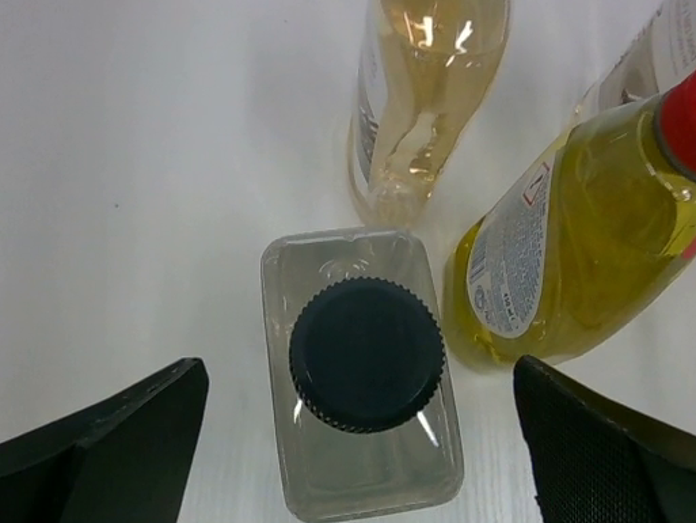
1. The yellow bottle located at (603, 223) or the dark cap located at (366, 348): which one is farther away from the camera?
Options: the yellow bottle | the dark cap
the yellow bottle
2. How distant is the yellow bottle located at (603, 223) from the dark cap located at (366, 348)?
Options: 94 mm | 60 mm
94 mm
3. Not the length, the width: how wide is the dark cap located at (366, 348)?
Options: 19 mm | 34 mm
34 mm
